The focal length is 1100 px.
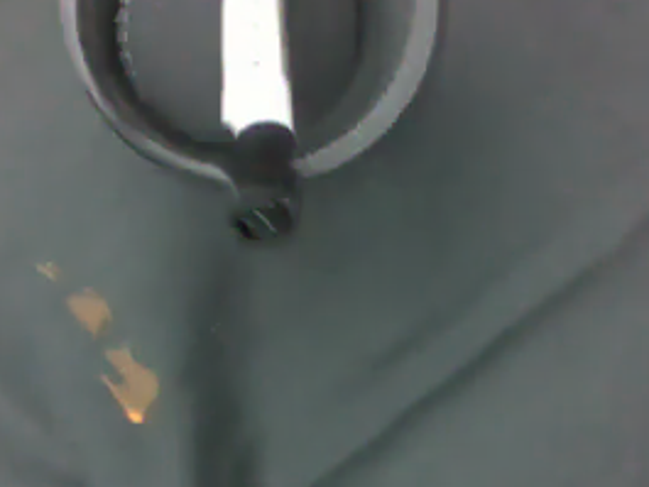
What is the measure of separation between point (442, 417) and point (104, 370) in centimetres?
12.1

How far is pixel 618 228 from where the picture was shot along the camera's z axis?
0.401m

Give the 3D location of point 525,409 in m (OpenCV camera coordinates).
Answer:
(0.072, 0.059, 0.395)

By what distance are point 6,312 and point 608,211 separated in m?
0.217

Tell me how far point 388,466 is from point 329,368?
4.1 centimetres

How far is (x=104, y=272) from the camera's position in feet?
1.268

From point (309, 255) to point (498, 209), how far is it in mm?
70

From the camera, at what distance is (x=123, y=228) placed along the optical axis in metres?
0.388

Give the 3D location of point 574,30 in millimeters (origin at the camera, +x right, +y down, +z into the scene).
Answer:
(89, -76, 403)

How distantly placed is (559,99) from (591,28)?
0.091 feet

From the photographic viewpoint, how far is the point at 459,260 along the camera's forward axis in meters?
0.396

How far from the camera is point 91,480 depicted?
0.382 metres

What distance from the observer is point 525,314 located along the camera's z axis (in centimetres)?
39.7

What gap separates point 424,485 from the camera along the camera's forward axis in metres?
0.391

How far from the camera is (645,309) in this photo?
400mm

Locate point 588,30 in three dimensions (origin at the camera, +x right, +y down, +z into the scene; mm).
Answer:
(94, -76, 403)

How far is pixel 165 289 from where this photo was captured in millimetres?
388

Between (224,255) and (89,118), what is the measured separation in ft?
0.222
